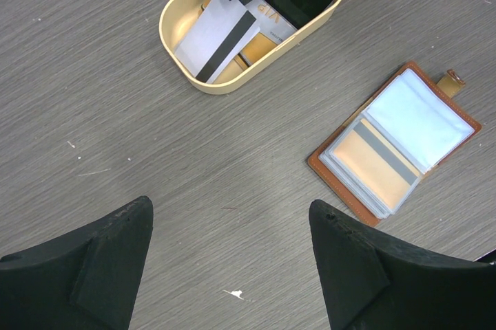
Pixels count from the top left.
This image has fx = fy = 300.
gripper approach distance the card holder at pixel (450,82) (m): 0.187
